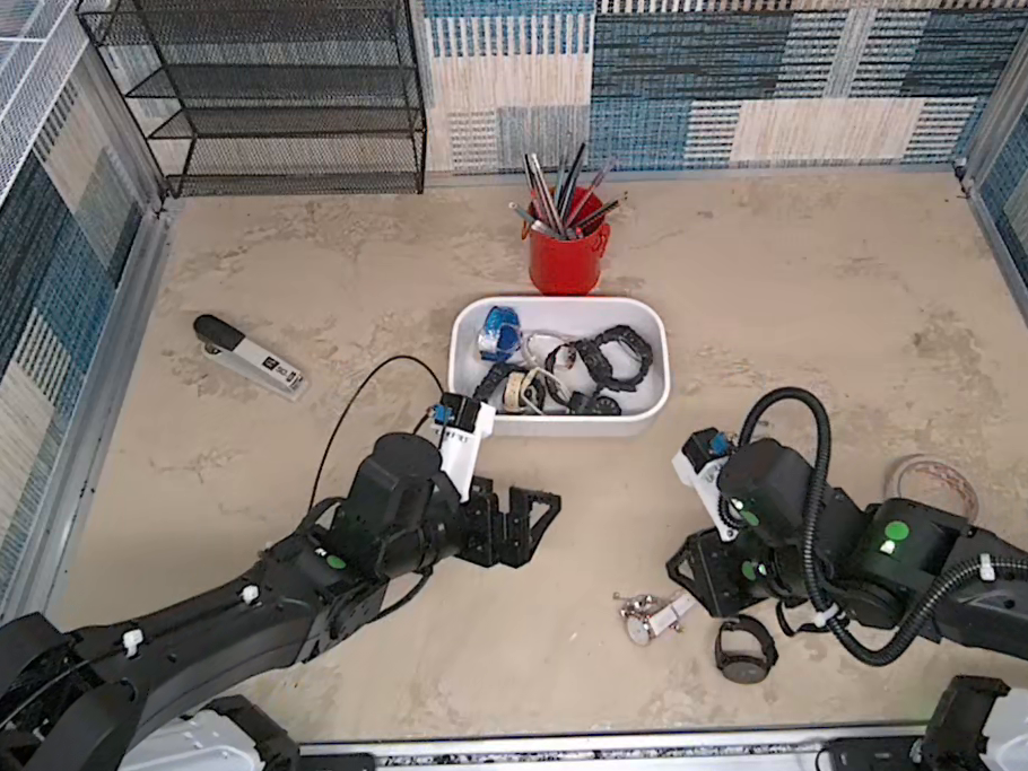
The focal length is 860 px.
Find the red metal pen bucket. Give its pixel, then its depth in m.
(567, 227), 1.068 m
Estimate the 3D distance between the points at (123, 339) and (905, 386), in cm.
97.0
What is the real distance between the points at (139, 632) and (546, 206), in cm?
67.4
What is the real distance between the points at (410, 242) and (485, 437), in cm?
43.8
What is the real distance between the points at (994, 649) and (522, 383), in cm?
52.4
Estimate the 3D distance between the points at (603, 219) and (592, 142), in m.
0.232
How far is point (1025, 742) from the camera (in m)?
0.613
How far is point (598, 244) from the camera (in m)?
1.051
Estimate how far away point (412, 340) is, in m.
1.056
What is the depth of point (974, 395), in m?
1.006
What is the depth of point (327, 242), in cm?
116.6
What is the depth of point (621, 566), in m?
0.887
